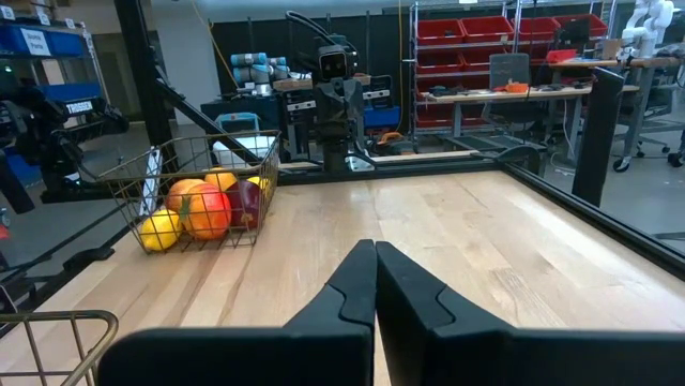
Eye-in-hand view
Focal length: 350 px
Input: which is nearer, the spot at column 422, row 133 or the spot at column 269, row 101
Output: The spot at column 269, row 101.
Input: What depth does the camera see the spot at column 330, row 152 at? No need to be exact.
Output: 30 in.
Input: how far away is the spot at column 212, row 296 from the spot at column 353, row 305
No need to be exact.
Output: 15 in.
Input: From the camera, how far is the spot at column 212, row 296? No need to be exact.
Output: 16 in.
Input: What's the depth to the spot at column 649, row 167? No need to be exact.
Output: 131 in.
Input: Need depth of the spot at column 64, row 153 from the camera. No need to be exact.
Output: 27 in.
